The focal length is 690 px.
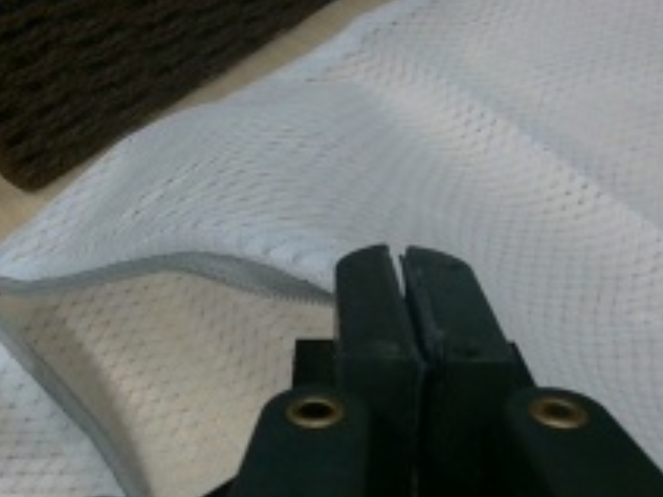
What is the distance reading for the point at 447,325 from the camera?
8.8cm

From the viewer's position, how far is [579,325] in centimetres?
24.8

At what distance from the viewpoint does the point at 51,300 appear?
27.0 centimetres

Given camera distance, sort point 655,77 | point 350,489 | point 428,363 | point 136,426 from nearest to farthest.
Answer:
1. point 350,489
2. point 428,363
3. point 136,426
4. point 655,77

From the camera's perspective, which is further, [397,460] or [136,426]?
[136,426]

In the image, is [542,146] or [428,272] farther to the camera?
[542,146]

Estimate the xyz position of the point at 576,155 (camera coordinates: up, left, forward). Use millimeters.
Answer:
(40, -106, 293)

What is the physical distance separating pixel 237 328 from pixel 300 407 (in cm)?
18.3

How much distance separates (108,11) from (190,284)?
11.8 cm

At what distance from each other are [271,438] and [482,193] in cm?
23.0

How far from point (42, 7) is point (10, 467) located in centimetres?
16.9

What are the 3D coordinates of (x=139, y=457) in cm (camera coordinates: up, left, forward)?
(-7.1, 6.5, 23.0)

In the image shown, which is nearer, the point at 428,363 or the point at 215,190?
the point at 428,363

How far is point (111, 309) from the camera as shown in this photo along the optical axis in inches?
10.44

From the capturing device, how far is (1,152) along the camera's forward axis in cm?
28.7

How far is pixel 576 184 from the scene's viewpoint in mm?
284

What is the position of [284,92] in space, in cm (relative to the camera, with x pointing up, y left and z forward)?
(7.3, 2.2, 32.2)

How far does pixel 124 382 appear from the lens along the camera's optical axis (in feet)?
0.809

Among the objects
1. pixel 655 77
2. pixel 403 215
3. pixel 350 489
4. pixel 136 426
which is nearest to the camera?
pixel 350 489

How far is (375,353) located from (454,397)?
11 mm

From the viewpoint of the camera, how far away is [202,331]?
0.256m

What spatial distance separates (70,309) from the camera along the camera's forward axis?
267 mm

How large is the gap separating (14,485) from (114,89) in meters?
0.170
